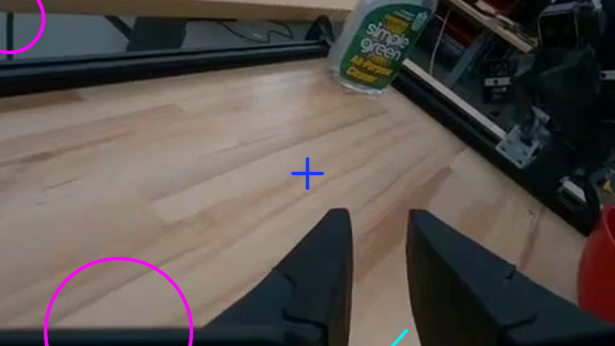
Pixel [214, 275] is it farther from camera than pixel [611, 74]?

no

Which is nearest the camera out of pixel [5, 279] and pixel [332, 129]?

pixel [5, 279]

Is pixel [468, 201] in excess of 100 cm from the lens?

no

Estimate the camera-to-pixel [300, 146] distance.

approximately 50.6 cm

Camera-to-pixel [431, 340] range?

approximately 8.8 cm

